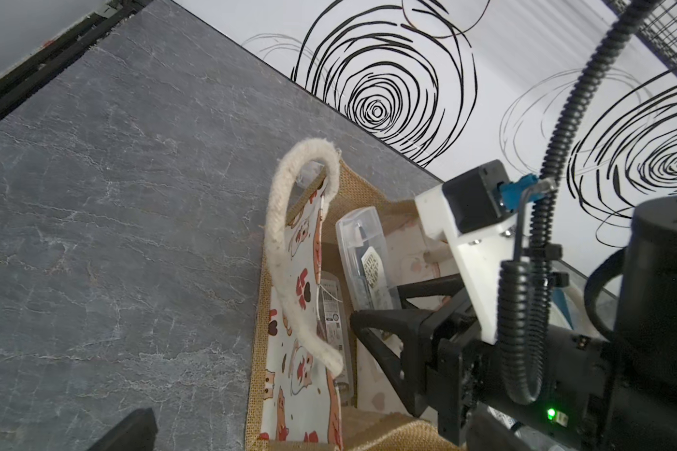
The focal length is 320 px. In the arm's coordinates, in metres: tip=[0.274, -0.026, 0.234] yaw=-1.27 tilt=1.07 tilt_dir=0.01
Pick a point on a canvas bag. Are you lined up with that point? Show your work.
Canvas bag: pixel (377, 435)
Where the gripper would land if lowered vertically: (185, 432)
Error right in the picture ≈ 0.087 m
Error up in the picture ≈ -0.004 m
Picture right, in the arm's axes = (cos(yaw), sin(yaw)) = (cos(-1.27), sin(-1.27)) = (0.296, -0.955)
Picture up, in the arm's axes = (-sin(yaw), cos(yaw)) = (0.955, 0.296)
Move = error right · picture right + error up · picture up = 0.087 · (0.296, -0.955) + (-0.004) · (0.955, 0.296) = (0.022, -0.084) m
Goal = tip + move = (0.274, -0.026) + (0.022, -0.084) = (0.296, -0.110) m
Distance to move = √(0.022² + (-0.084)²) = 0.087 m
Lined up (within 0.02 m)? 0.087 ≥ 0.02, so no
